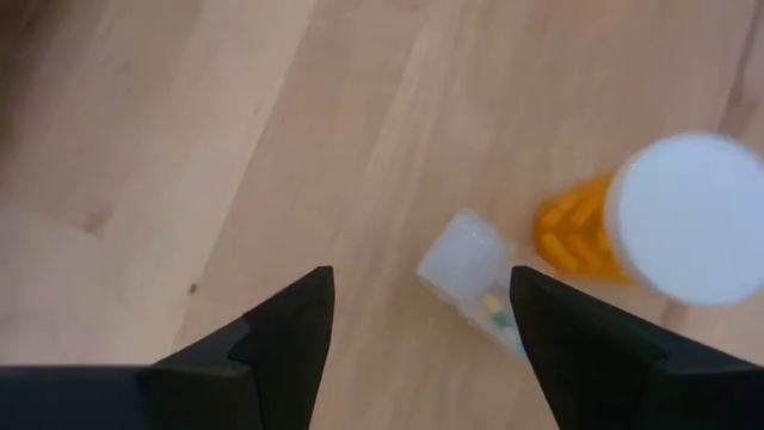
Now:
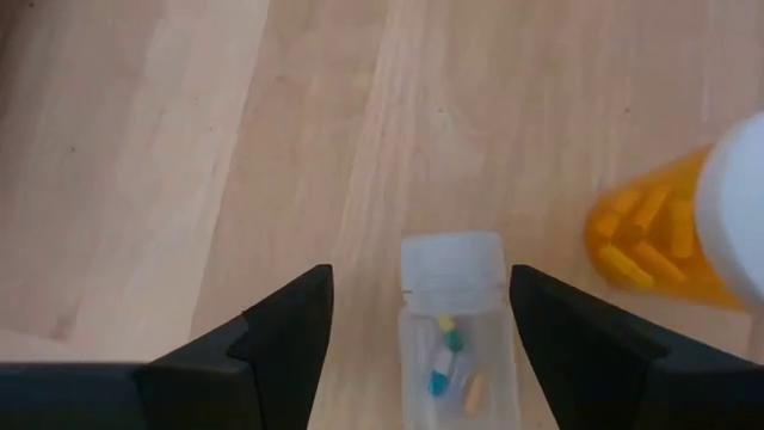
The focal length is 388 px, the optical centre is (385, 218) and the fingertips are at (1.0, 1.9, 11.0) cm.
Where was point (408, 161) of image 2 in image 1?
[428, 134]
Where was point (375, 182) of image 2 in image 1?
[397, 148]
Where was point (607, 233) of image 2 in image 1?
[549, 224]
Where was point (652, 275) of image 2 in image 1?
[576, 260]
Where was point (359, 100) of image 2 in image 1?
[395, 74]
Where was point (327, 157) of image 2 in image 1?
[360, 120]
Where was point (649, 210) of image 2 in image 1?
[583, 212]
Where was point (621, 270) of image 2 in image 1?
[554, 253]
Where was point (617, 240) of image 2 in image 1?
[556, 231]
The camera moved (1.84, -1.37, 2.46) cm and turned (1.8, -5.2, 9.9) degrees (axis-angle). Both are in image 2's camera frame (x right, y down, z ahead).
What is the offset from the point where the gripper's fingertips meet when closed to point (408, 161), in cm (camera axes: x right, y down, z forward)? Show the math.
Match in image 1: (428, 134)
Lens distortion: small
With the camera's turn undone = (428, 134) rotated by (-1.8, 5.2, -9.9) degrees = (449, 136)
Disparity in x = 449 - 408 = 41 px
Pixels from centre = 449 - 385 = 64 px
Depth = (focal length * move right - pixels from centre * move ahead) / disparity = (388 * 1.84 - 64 * 2.46) / 41 = (713.92 - 157.44) / 41 = 556.48 / 41 = 13.6 cm
Right of the camera = (x - centre x) * depth / focal length = (408 - 385) * 13.6 / 388 = 0.8 cm
Down from the camera = (y - centre y) * depth / focal length = (161 - 218) * 13.6 / 388 = -2.0 cm
From the fingertips = (right, down, depth) - fingertips = (0.8, -2.0, 13.6) - (1.0, 1.9, 11.0) = (-0.2, -3.9, 2.6) cm
Would closing now pinch that exact spot? no
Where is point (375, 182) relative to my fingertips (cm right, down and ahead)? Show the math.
Match in image 1: (397, 148)
Lens distortion: small
With the camera's turn undone = (397, 148) rotated by (-1.8, 5.2, -9.9) degrees = (421, 156)
Disparity in x = 421 - 375 = 46 px
Pixels from centre = 421 - 385 = 36 px
Depth = (focal length * move right - pixels from centre * move ahead) / disparity = (388 * 1.84 - 36 * 2.46) / 46 = (713.92 - 88.56) / 46 = 625.36 / 46 = 13.6 cm
Right of the camera = (x - centre x) * depth / focal length = (375 - 385) * 13.6 / 388 = -0.4 cm
Down from the camera = (y - centre y) * depth / focal length = (182 - 218) * 13.6 / 388 = -1.3 cm
From the fingertips = (right, down, depth) - fingertips = (-0.4, -1.3, 13.6) - (1.0, 1.9, 11.0) = (-1.4, -3.2, 2.6) cm
Would closing now pinch that exact spot? no
